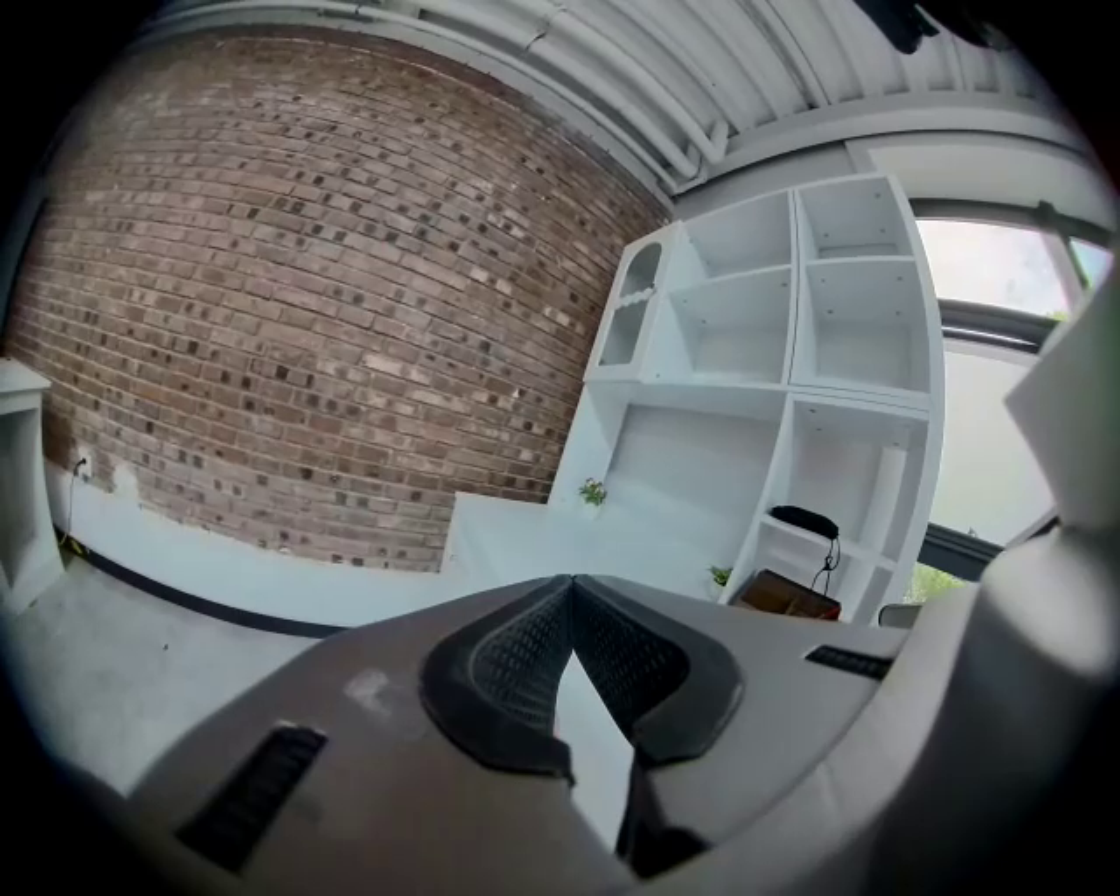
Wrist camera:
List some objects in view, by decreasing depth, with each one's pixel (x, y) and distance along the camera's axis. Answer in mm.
1. small green potted plant: [592, 492]; 982 mm
2. white shelf unit: [683, 466]; 898 mm
3. white shelf unit: [664, 259]; 754 mm
4. white shelf unit: [739, 328]; 739 mm
5. small green potted plant: [720, 576]; 564 mm

